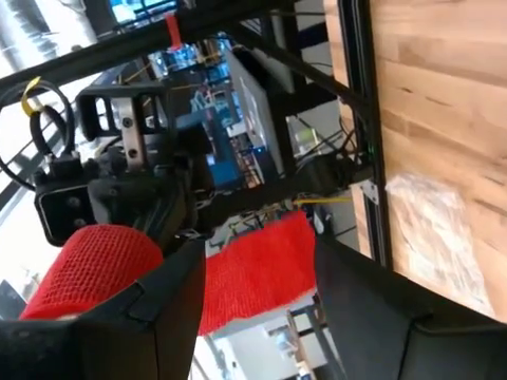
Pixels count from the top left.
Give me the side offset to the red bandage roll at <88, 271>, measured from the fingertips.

left: 0.067 m

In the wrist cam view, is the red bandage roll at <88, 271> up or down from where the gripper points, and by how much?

down: 0.019 m

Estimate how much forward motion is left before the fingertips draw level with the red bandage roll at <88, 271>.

0.018 m

